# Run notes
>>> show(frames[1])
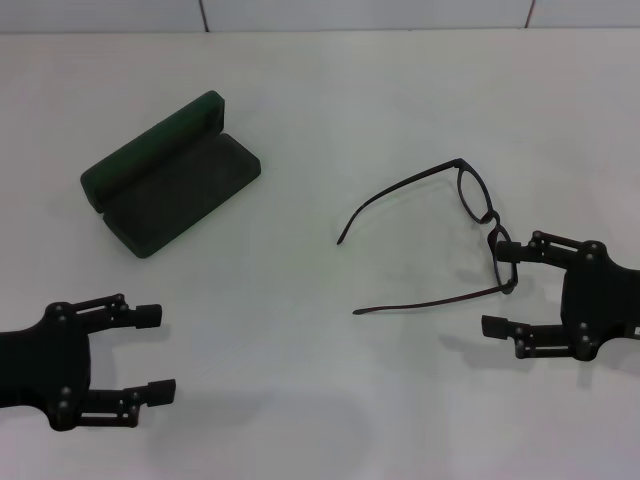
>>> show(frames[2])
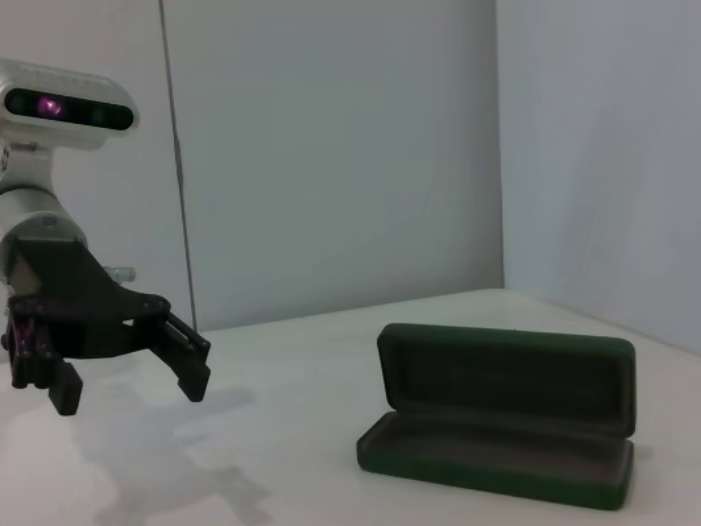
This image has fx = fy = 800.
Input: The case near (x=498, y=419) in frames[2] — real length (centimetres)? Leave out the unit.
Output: 16.2
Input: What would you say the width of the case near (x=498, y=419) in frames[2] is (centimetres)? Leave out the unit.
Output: 10.4
